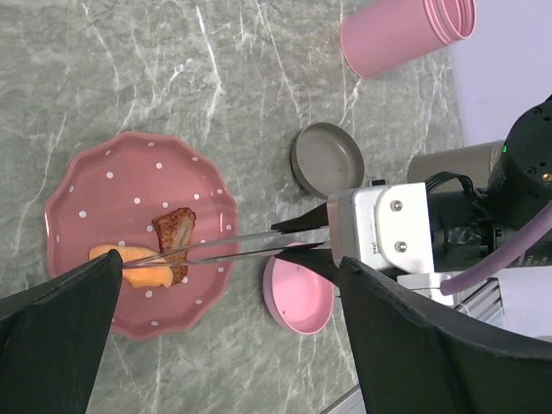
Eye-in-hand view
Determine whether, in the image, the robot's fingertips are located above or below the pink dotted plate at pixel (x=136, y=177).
The robot's fingertips appear below the pink dotted plate at pixel (x=136, y=177) in the image.
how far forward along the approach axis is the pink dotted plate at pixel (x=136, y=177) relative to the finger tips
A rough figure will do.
The forward offset of the pink dotted plate at pixel (x=136, y=177) from the gripper's fingertips along the approach axis is 19 centimetres.
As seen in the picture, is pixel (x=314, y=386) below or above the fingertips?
In the picture, pixel (x=314, y=386) is below the fingertips.
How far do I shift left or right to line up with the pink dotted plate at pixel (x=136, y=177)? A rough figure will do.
To line the gripper up with the pink dotted plate at pixel (x=136, y=177), it needs to move 10 centimetres to the left.
